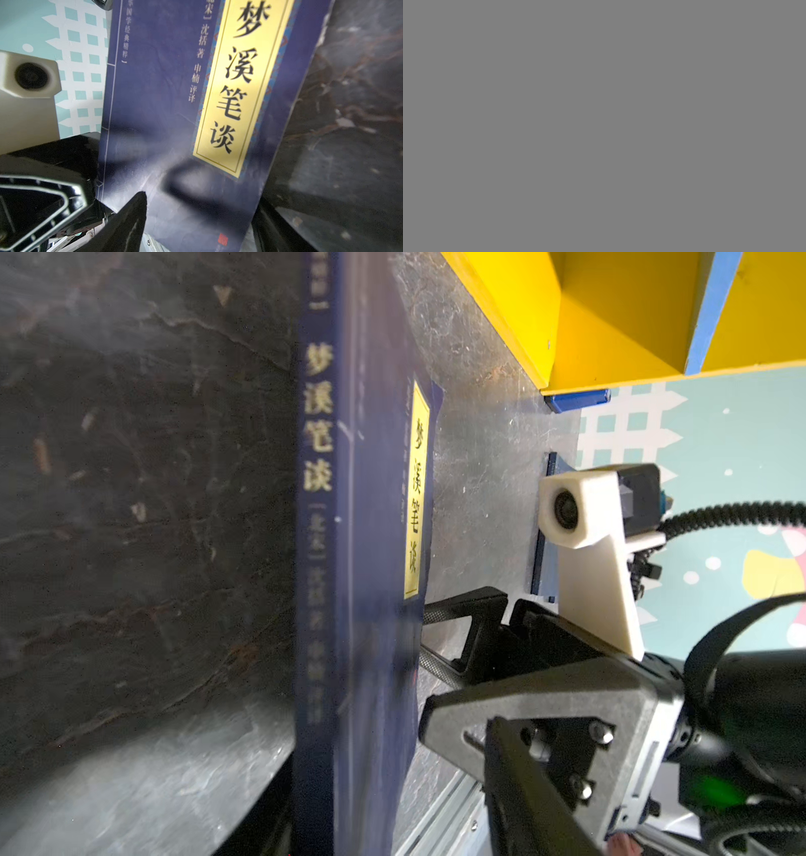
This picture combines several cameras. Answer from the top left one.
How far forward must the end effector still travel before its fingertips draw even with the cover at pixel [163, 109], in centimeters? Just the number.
2.2
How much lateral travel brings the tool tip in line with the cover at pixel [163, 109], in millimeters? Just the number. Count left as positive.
23
